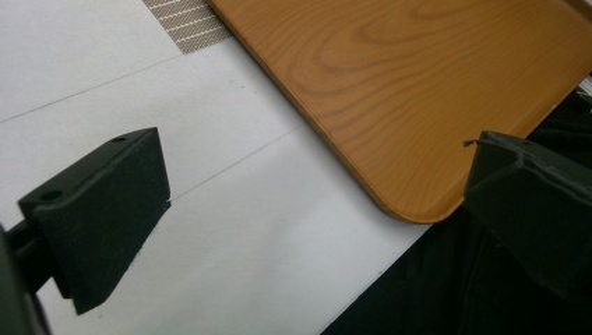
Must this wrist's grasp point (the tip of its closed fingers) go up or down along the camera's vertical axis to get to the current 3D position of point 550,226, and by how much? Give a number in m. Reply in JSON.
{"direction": "down", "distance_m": 0.017}

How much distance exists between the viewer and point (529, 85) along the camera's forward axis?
27.6 centimetres

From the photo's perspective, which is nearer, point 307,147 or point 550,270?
point 550,270

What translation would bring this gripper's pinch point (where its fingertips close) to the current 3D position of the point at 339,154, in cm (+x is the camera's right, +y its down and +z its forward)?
(2.4, -0.4, 9.3)

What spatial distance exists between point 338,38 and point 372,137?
0.094 m

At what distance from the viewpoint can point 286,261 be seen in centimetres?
17.1

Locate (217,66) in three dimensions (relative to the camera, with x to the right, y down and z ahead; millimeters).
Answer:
(-57, -74, 219)

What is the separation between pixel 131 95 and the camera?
0.638 feet

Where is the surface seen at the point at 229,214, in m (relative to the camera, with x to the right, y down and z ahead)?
(-0.039, 0.027, 0.176)

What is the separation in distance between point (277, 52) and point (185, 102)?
0.080 meters

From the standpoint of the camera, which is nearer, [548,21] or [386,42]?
[386,42]

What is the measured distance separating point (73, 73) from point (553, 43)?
431 millimetres

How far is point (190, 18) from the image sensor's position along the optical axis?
0.232m

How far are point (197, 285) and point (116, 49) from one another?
167 mm

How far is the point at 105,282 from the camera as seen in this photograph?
6.6 cm

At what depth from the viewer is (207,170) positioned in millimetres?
184

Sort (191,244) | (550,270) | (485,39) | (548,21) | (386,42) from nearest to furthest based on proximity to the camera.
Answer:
(550,270) < (191,244) < (386,42) < (485,39) < (548,21)

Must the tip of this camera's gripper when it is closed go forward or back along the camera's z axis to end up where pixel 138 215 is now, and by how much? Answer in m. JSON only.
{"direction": "back", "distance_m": 0.031}

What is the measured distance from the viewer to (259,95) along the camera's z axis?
0.708ft

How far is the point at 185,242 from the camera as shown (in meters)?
0.164

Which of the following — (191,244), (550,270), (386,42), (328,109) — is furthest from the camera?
(386,42)

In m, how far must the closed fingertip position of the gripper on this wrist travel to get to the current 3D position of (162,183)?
0.049

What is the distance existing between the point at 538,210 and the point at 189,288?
15.0cm

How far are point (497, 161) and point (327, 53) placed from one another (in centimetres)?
19.0

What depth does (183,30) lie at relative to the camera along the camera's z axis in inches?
8.91

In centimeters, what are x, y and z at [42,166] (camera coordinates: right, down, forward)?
(-13.9, -0.1, 16.4)
